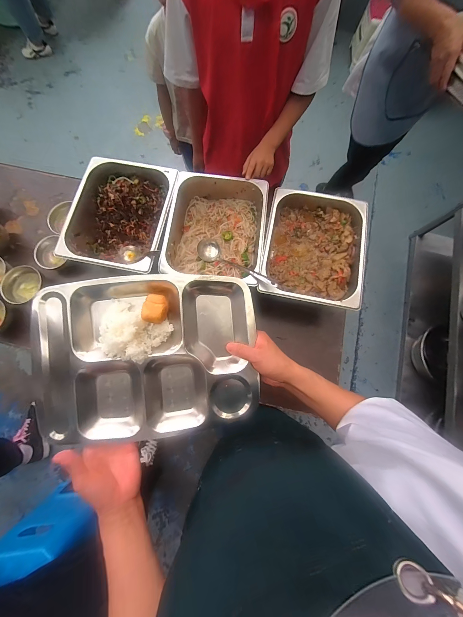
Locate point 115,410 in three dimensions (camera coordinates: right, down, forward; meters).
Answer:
(-0.195, 0.171, 0.396)

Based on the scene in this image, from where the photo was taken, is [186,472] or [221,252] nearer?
[221,252]

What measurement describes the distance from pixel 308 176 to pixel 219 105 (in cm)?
132.0

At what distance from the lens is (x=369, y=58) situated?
0.84 meters

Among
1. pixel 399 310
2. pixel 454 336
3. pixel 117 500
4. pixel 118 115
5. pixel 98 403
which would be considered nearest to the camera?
pixel 117 500

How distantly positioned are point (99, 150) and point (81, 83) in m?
0.71

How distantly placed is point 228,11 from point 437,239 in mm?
1558

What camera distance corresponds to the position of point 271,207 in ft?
2.18

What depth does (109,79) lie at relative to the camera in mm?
1911

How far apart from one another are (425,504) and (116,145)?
2.32m

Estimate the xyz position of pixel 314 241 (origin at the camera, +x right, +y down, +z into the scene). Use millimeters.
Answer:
(243, -197, 692)

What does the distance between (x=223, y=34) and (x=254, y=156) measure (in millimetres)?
246

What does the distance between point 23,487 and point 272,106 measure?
211.3 cm

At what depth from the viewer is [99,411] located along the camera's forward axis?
1.281 feet

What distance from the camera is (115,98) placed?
1.85 meters

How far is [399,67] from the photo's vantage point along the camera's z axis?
81.5 cm

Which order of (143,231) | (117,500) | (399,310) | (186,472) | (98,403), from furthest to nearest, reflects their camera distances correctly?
(399,310)
(186,472)
(143,231)
(98,403)
(117,500)

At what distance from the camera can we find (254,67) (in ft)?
1.86

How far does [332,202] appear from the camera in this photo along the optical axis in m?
0.68

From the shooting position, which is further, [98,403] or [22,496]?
[22,496]

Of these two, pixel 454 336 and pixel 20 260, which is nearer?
pixel 20 260

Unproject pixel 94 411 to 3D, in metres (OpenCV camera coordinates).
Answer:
(-0.226, 0.170, 0.387)

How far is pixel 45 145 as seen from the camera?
1755mm
